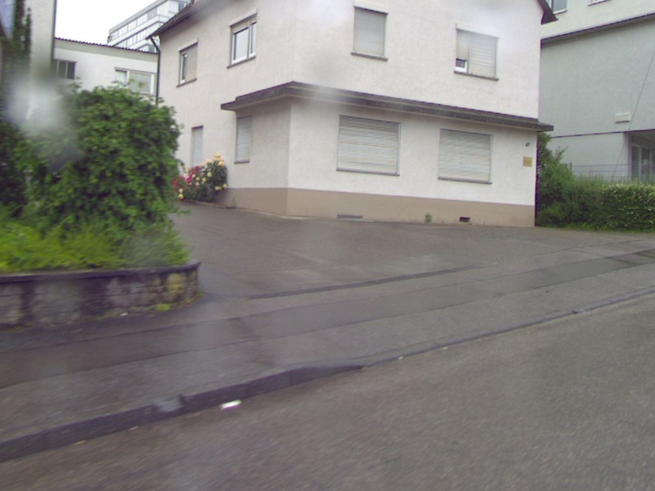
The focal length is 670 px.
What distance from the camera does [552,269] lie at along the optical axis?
11.7 metres

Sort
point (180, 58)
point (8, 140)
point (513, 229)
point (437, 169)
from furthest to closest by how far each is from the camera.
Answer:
point (180, 58)
point (437, 169)
point (513, 229)
point (8, 140)

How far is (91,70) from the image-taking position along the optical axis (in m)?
32.1

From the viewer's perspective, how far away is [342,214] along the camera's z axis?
19.0m

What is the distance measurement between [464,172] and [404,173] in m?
2.39

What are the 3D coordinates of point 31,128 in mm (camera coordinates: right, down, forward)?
(-3183, -1198, 6748)

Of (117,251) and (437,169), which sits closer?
(117,251)

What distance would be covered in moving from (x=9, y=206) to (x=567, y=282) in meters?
7.98

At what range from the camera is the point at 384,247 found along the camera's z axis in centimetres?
1301

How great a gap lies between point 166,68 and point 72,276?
21.0 metres

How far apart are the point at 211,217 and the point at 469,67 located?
1014 centimetres

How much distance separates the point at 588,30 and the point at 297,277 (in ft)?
77.4

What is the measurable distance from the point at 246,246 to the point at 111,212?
17.4 ft

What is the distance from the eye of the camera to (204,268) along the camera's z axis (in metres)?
9.07

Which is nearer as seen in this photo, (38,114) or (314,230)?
(38,114)

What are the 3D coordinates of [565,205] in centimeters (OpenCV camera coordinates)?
(786, -137, 2418)

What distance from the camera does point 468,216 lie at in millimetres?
21782

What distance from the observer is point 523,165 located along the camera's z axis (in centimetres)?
2282

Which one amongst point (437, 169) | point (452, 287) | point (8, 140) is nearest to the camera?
point (8, 140)

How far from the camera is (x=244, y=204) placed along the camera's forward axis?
19829 mm

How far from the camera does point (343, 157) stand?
61.7 ft

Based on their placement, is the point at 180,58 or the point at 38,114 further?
the point at 180,58

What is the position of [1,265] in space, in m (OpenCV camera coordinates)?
(-2.97, 0.20, 5.76)
